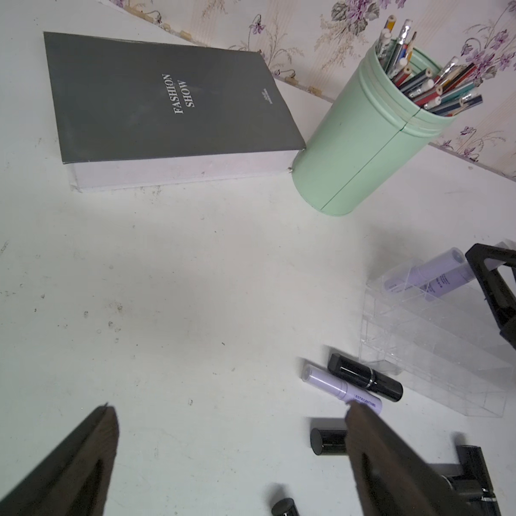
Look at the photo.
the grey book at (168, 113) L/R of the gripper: Left.
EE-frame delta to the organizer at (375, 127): 5 inches right; 3 inches up; 9 inches forward.
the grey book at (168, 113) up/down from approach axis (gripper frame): 3 inches up.
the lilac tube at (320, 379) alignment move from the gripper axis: 3 inches right; 5 inches down.
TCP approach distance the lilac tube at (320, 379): 5 inches.
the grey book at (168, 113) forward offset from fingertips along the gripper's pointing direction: 11 inches.
